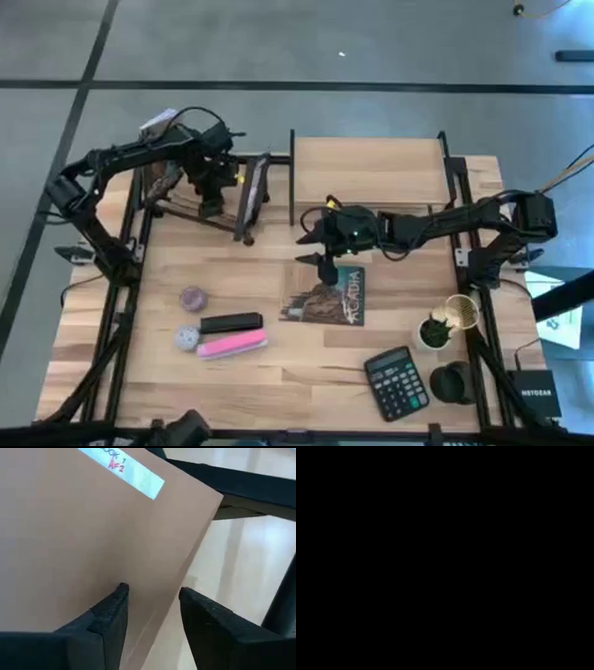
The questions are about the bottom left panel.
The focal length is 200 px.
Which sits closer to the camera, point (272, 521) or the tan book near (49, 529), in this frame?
the tan book near (49, 529)
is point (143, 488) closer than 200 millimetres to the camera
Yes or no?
yes
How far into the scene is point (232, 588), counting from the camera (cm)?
approx. 22.1 centimetres
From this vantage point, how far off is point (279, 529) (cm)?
approx. 22.7 centimetres
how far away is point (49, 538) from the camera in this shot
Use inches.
approx. 3.8 inches
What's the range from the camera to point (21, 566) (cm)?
approx. 9.8 centimetres
